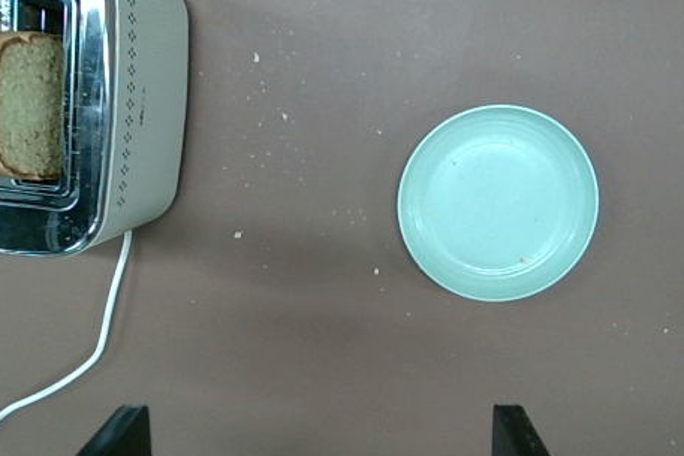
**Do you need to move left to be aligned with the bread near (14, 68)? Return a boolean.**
True

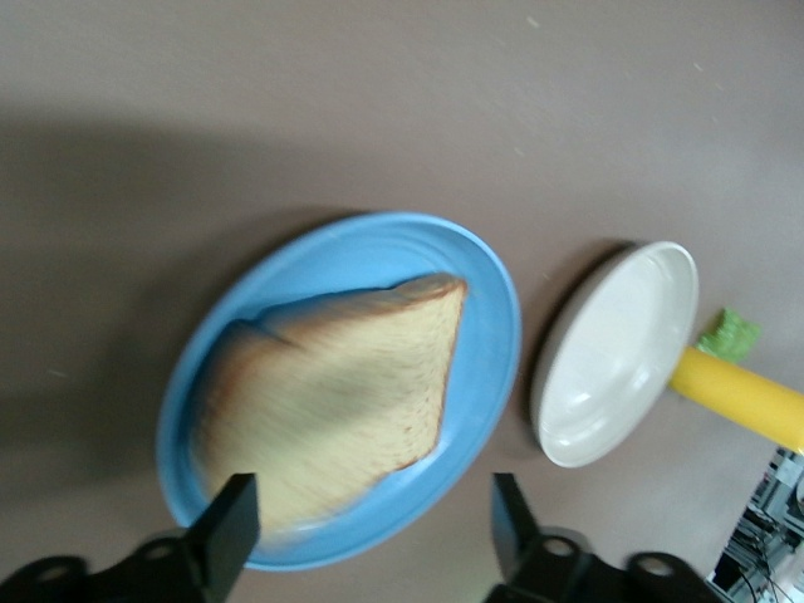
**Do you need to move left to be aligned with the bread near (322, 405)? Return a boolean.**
True

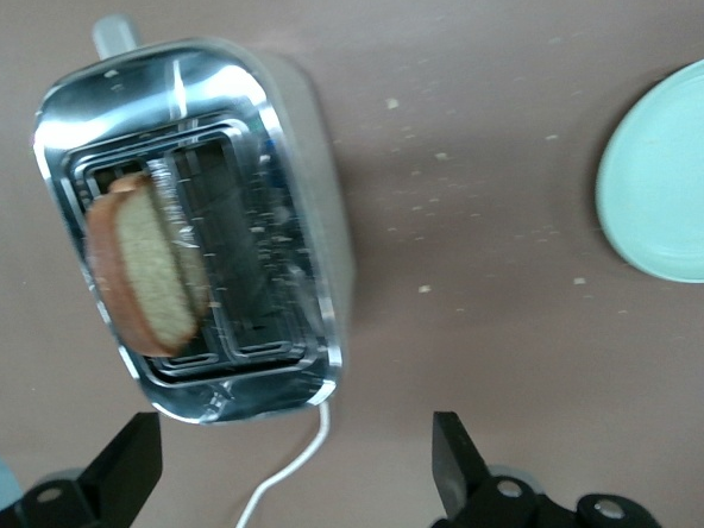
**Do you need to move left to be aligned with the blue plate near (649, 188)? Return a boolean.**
False

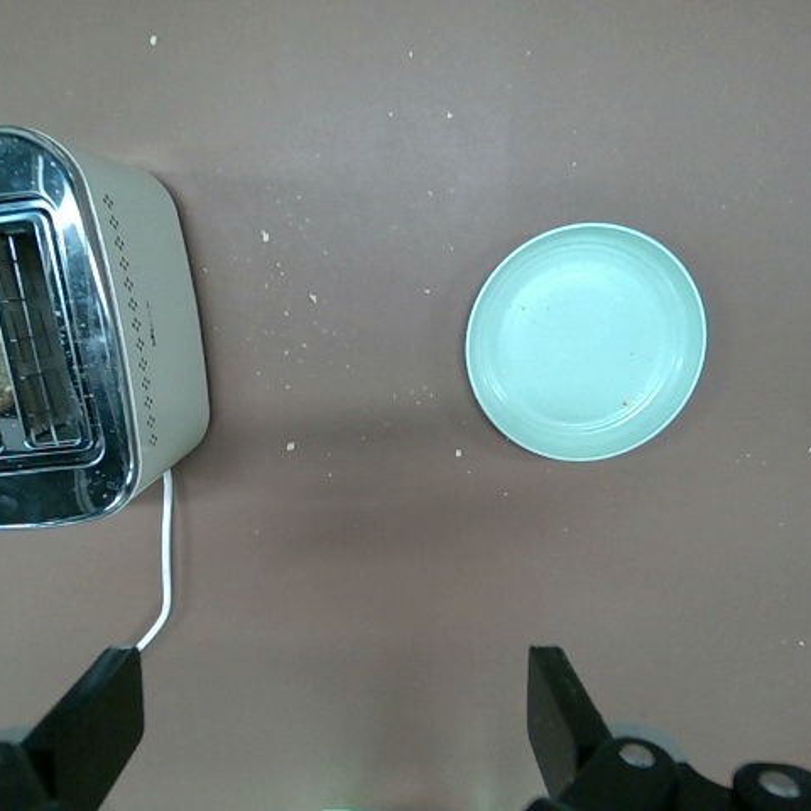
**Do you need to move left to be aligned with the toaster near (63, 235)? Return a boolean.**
True

